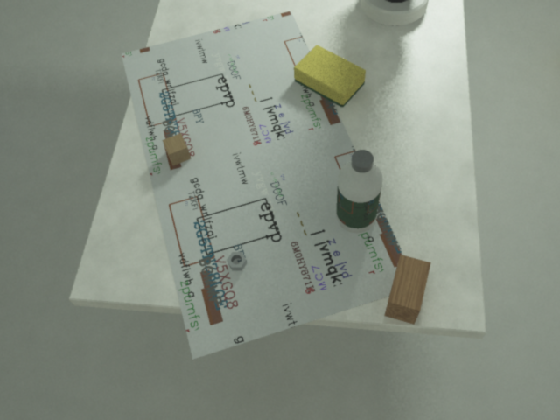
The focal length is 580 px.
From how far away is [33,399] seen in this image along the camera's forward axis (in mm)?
1504

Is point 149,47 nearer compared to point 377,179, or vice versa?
point 377,179

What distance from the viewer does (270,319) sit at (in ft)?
2.778

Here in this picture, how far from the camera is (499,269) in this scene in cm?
160.6

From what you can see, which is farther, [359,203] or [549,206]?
[549,206]

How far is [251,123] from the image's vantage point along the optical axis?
1029mm

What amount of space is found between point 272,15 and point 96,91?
105.6 cm

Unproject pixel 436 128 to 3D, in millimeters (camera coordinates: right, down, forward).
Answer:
(271, -142, 1002)

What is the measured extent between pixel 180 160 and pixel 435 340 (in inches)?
35.07

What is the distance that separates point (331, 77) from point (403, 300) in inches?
17.17

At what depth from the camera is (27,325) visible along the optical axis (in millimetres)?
1605

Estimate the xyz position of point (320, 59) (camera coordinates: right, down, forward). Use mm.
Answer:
(74, -273, 1048)

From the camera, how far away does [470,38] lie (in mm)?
2044

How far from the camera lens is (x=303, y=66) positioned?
1041 mm

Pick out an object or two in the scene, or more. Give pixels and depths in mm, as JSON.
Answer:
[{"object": "block", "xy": [408, 290], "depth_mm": 797}, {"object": "sponge", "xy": [329, 75], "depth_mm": 1027}, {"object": "nut", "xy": [236, 256], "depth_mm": 893}, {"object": "cube", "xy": [177, 149], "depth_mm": 969}]

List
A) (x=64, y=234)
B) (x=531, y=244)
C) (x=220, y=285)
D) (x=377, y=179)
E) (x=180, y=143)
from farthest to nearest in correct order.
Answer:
(x=64, y=234) > (x=531, y=244) > (x=180, y=143) > (x=220, y=285) > (x=377, y=179)

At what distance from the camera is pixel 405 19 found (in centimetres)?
111.4

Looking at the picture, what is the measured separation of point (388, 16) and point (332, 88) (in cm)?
21.9
